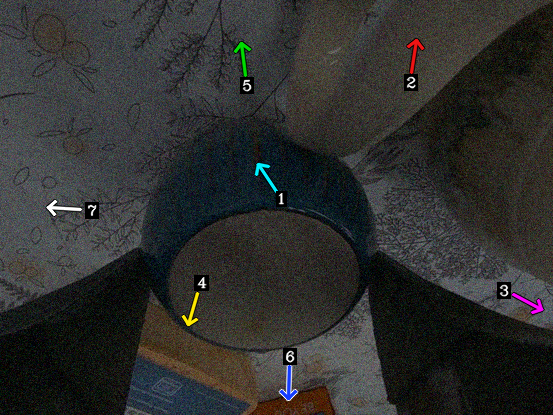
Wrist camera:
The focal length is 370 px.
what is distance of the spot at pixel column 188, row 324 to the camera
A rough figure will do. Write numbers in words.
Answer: thirteen centimetres
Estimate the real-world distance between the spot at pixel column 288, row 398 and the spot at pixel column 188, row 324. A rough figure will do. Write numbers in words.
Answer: seventeen centimetres
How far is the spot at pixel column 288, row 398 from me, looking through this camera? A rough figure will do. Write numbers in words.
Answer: twenty-six centimetres
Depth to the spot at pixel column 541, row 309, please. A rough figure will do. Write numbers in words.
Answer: twenty-five centimetres
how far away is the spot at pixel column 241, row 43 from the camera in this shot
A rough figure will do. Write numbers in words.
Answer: fourteen centimetres
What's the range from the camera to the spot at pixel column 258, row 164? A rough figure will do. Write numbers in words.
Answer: eleven centimetres
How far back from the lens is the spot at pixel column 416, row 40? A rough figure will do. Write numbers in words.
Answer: six centimetres
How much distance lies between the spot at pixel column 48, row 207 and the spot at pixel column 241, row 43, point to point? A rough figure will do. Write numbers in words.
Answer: eleven centimetres
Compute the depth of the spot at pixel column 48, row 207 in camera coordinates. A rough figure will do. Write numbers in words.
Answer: seventeen centimetres
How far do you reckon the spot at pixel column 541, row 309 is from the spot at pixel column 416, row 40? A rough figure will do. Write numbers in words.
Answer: twenty-six centimetres
